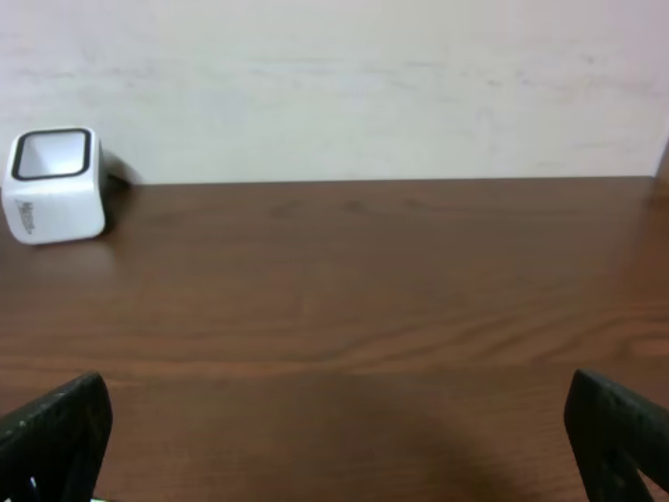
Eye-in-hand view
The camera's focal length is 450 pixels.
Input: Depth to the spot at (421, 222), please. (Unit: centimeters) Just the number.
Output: 52.1
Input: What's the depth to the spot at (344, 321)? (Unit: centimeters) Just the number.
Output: 37.0
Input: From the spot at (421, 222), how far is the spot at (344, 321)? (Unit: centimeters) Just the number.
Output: 19.9
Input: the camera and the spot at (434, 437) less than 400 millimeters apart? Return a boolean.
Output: true
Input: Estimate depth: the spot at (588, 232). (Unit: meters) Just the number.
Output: 0.511
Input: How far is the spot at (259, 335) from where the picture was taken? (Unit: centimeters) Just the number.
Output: 35.2
